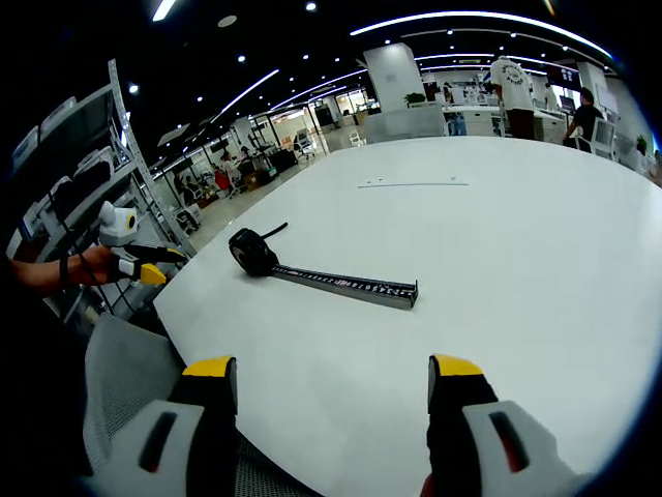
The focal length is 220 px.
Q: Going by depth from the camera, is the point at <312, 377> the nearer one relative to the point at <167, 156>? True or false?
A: True
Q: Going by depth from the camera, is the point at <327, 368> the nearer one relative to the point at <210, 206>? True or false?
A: True
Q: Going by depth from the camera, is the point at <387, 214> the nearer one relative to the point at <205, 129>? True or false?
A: True
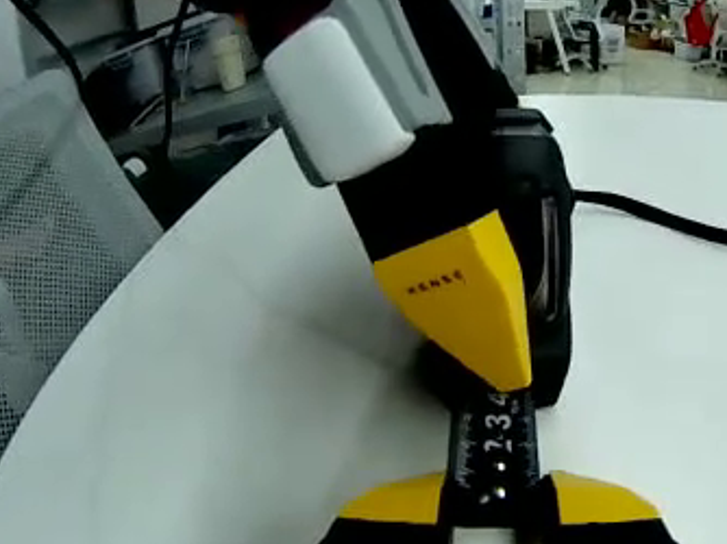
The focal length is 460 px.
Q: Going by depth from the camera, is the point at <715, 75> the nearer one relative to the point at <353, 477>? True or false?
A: False
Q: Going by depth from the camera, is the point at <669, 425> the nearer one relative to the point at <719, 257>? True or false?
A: True
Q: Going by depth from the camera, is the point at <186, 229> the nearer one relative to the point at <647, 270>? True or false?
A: False
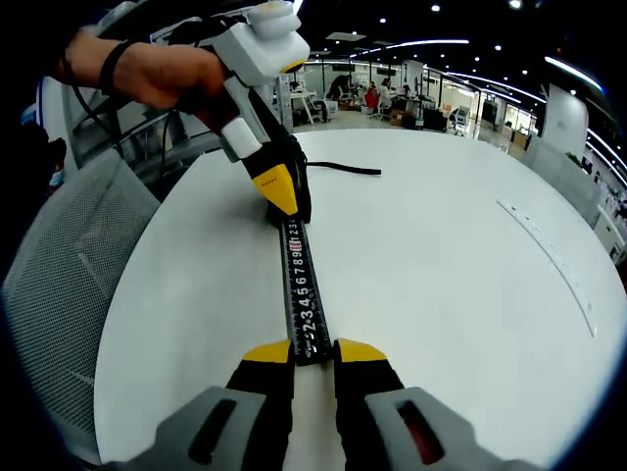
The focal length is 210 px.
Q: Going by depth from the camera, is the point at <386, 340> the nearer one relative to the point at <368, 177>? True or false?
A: True
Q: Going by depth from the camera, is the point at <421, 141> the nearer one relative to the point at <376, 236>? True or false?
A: False
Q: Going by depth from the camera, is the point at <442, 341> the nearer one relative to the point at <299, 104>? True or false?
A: True
